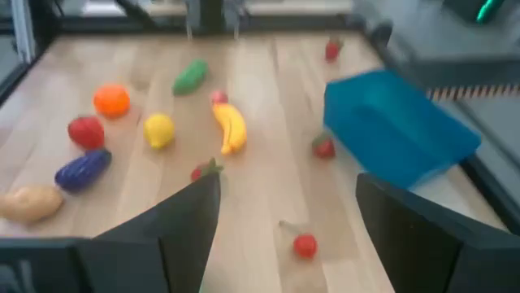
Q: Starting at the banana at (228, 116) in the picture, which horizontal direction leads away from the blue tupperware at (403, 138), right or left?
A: left
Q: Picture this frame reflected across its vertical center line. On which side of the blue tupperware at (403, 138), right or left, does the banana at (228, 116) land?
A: right
